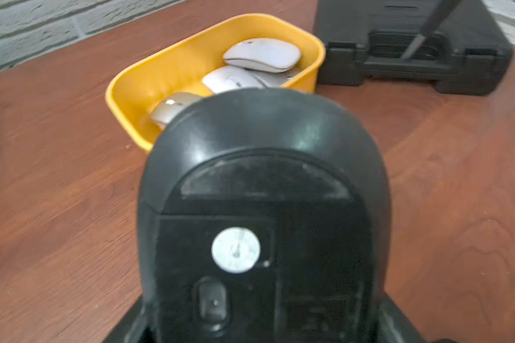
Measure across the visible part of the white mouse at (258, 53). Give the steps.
Actual span ≈ 10.1 cm
Edge pixels: (228, 49), (299, 59)
Span in the image = sqrt((299 - 228)^2 + (59 - 49)^2) = 72 px
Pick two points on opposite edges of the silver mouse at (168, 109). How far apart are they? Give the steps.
Actual span ≈ 5.7 cm
Edge pixels: (153, 121), (190, 93)
Span in the image = sqrt((190 - 153)^2 + (121 - 93)^2) = 46 px
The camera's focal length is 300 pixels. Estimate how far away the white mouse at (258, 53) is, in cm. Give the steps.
Depth = focal length * actual span / span in the image = 300 * 10.1 / 72 = 42.1 cm
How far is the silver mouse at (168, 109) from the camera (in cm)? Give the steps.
Depth = focal length * actual span / span in the image = 300 * 5.7 / 46 = 37.2 cm
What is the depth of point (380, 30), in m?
0.396
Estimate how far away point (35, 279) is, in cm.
26.9
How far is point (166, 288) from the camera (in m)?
0.064
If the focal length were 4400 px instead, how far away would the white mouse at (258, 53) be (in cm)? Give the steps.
Depth = focal length * actual span / span in the image = 4400 * 10.1 / 72 = 617.2 cm
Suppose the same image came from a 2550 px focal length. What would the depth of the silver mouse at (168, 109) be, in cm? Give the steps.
Depth = focal length * actual span / span in the image = 2550 * 5.7 / 46 = 316.0 cm
